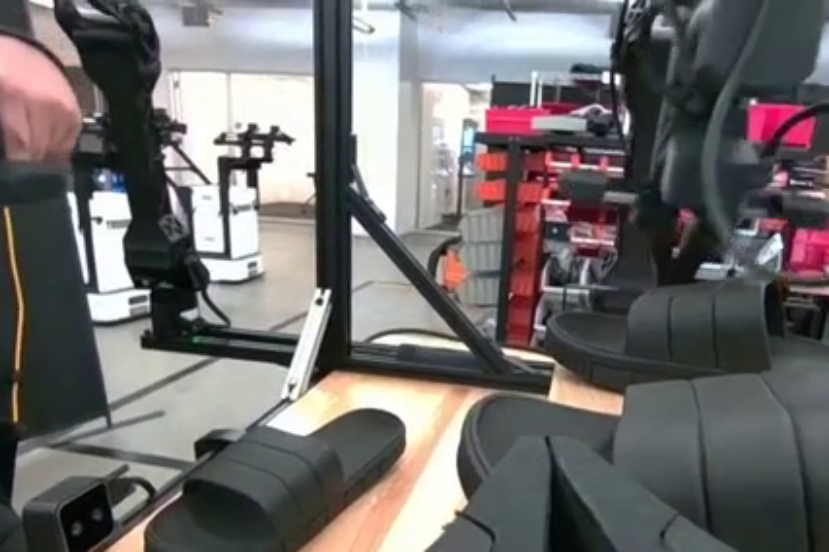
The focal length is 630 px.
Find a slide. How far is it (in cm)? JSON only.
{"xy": [282, 479], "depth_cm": 44.8}
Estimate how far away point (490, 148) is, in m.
2.554
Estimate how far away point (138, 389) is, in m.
2.976
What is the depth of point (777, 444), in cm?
16.8
